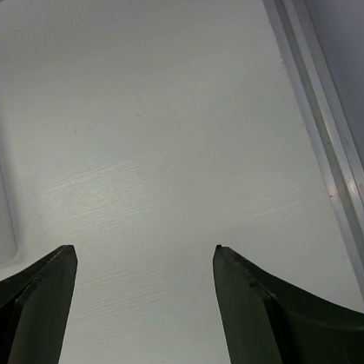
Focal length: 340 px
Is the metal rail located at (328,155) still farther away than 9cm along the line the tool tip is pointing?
Yes
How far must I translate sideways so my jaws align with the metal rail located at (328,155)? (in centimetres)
right by 20.0
